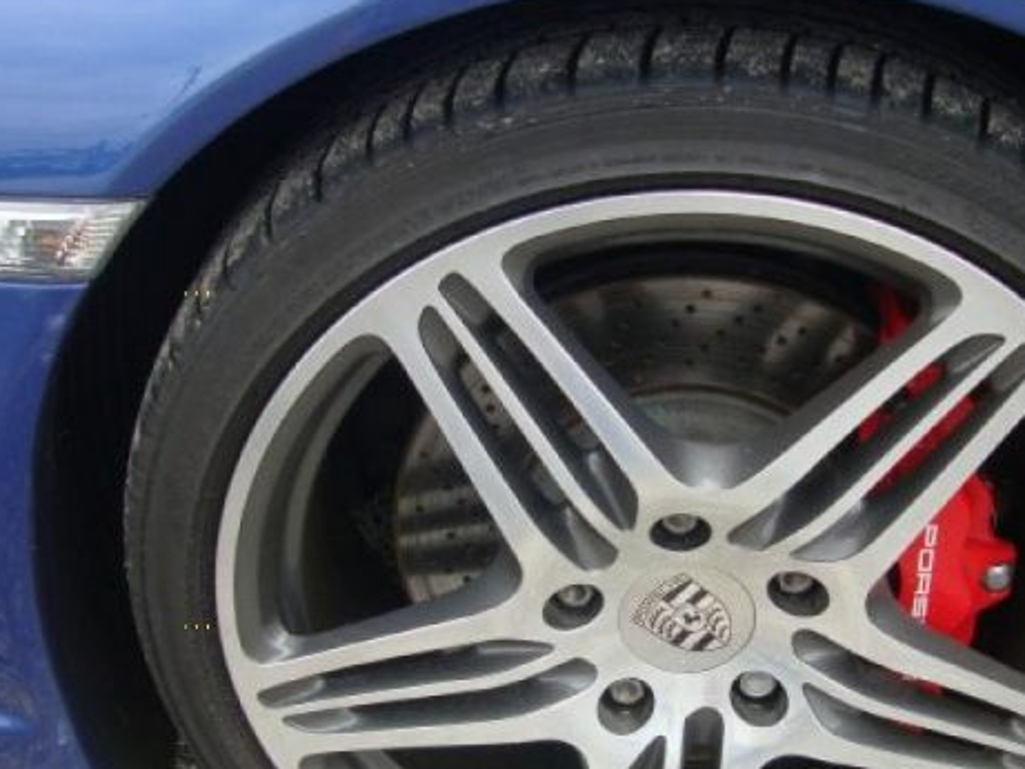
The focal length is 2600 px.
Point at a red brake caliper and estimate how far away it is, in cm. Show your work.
Position in the image: (957, 532)
Edge pixels: (890, 287), (970, 638)
Span in the image = sqrt((970 - 890)**2 + (638 - 287)**2) = 360 px
True span ~ 22.3 cm
Distance from the camera = focal length * true span / span in the image = 2600 * 22.3 / 360 = 161.1 cm
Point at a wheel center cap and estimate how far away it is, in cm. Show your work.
Position in the image: (685, 618)
Edge pixels: (619, 623), (752, 616)
Span in the image = sqrt((752 - 619)**2 + (623 - 616)**2) = 133 px
True span ~ 7.7 cm
Distance from the camera = focal length * true span / span in the image = 2600 * 7.7 / 133 = 150.5 cm
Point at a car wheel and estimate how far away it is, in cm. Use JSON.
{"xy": [688, 498], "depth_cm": 144.9}
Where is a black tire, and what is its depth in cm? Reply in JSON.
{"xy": [705, 138], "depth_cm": 135.2}
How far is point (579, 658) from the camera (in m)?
1.522
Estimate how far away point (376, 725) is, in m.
1.559
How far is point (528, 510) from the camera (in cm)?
146.7
